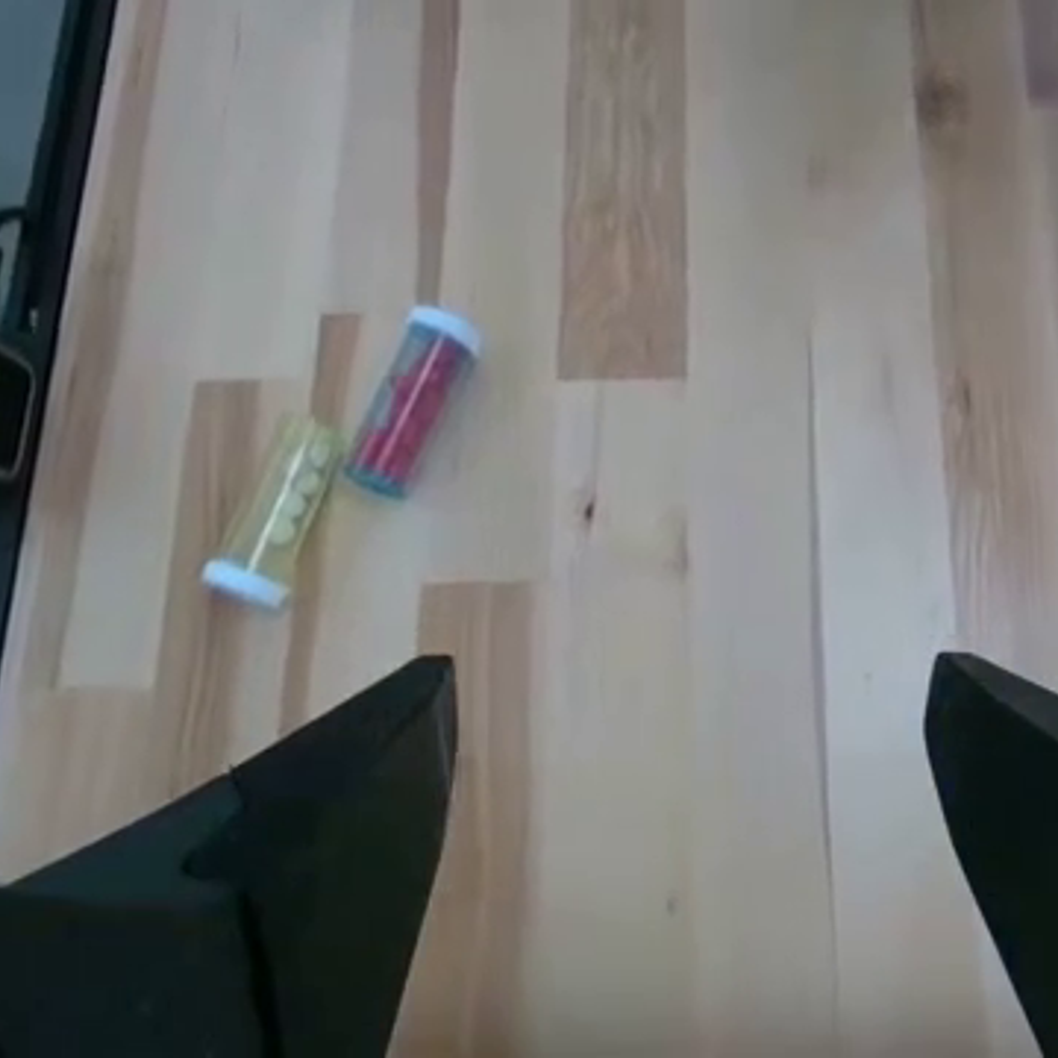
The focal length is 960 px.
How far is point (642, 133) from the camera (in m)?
0.364
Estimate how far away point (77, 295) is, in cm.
35.4
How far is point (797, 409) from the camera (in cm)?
33.3
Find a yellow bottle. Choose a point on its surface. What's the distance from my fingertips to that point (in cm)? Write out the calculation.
Where the fingertips would meet: at (702, 701), depth ≈ 10.9 cm
Yellow bottle: at (254, 568), depth ≈ 30.7 cm
Forward = object depth - fingertip depth = 30.7 - 10.9 = 19.8 cm
Right of the fingertips ≈ -12.5 cm
Down from the fingertips ≈ -0.9 cm
Total distance = √(forward² + right² + down²) = √(19.8² + (-12.5)² + (-0.9)²) = 23.4 cm
